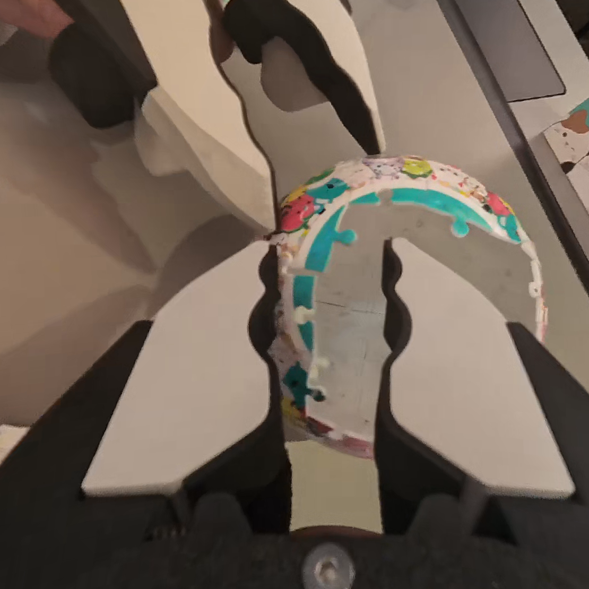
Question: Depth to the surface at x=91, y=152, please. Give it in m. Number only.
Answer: 0.240

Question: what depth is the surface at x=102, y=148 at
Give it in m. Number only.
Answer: 0.242

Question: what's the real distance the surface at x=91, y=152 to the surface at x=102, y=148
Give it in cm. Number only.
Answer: 0.6

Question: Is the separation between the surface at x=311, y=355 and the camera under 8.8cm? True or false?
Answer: false

